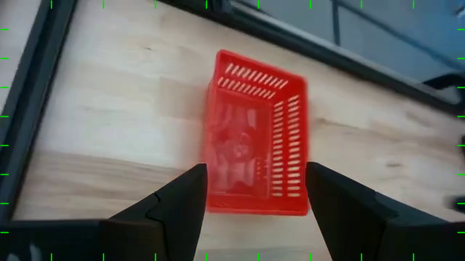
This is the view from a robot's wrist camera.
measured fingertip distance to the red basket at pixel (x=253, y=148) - 17.9 cm
